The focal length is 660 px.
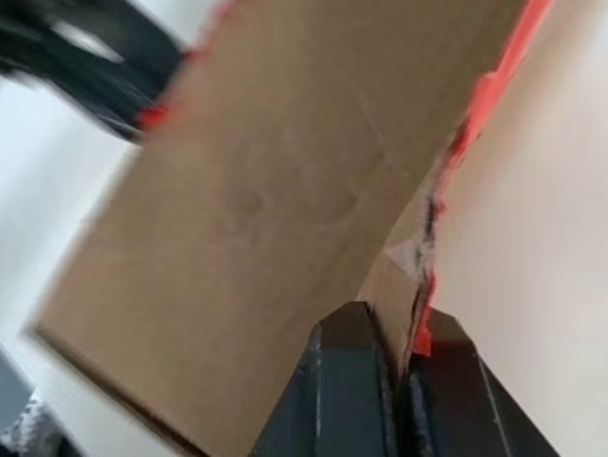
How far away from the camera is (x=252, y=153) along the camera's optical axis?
13.2 cm

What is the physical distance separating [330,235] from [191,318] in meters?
0.030

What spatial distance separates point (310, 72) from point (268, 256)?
0.039 metres

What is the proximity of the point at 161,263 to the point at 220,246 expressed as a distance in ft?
0.040

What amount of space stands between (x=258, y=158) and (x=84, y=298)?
0.044 meters

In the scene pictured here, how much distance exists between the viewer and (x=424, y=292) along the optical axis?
0.071m

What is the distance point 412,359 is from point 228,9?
0.102m

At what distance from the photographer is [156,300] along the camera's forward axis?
0.128m

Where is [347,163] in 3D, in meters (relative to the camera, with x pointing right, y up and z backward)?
(0.008, 0.012, -0.127)

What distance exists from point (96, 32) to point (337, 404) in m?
0.149

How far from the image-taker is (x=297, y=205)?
5.01 inches

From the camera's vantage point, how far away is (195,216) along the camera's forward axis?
0.131 metres

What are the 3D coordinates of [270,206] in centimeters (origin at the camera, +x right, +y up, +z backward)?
(-0.6, 0.4, -12.8)

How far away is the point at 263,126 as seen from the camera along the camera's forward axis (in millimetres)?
134

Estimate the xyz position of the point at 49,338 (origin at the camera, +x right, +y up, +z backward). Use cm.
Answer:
(-5.0, -2.2, -13.2)

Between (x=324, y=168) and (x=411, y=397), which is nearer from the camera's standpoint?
(x=411, y=397)

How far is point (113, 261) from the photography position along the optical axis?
0.132 meters

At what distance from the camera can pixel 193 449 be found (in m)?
0.117

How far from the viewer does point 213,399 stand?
118mm

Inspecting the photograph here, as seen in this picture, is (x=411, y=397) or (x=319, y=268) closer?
(x=411, y=397)
